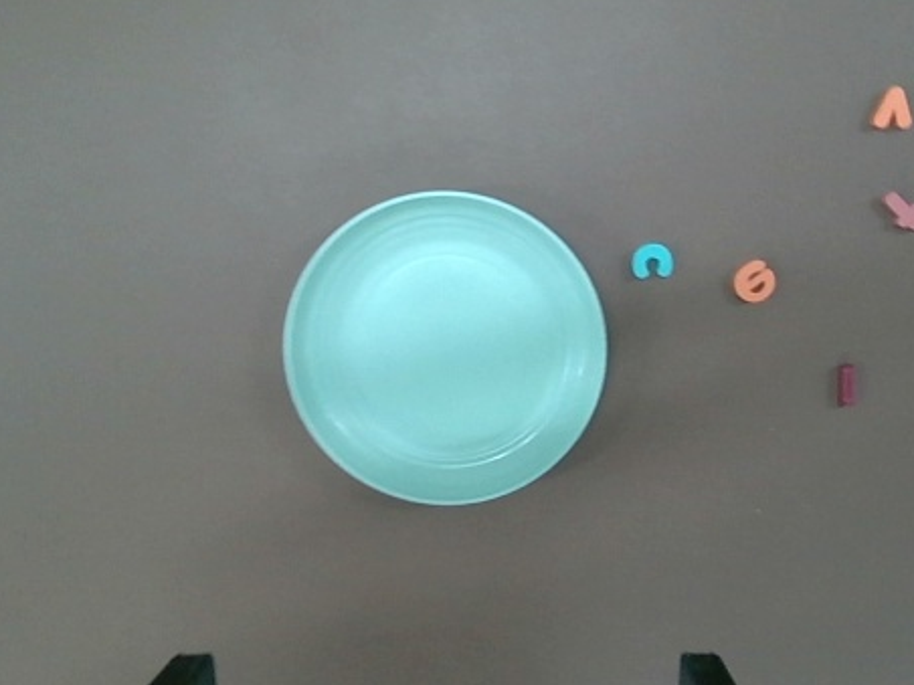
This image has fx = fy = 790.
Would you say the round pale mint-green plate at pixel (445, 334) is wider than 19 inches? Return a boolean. false
